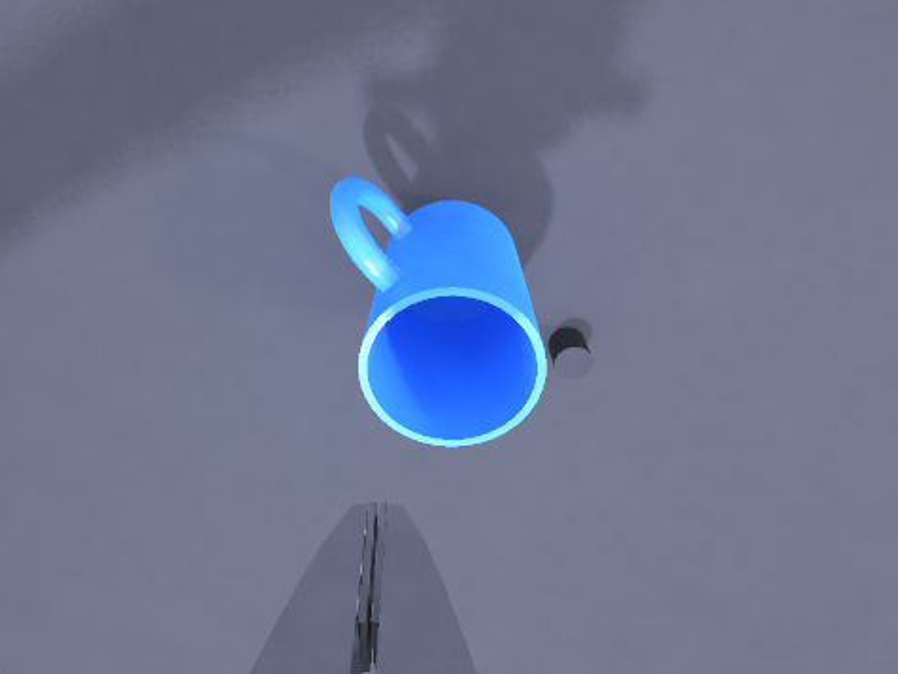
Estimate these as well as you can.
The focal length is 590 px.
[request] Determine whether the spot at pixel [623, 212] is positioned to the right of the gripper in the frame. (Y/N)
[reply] Y
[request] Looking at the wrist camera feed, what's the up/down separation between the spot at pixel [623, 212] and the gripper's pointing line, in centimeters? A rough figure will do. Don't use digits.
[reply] Three centimetres up
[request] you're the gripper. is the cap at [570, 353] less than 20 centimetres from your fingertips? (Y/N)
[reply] Y
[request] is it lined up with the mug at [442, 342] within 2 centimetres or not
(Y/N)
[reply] N
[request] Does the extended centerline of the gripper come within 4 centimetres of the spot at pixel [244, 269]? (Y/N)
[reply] N
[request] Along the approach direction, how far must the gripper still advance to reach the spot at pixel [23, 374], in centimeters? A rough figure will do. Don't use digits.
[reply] Eighteen centimetres
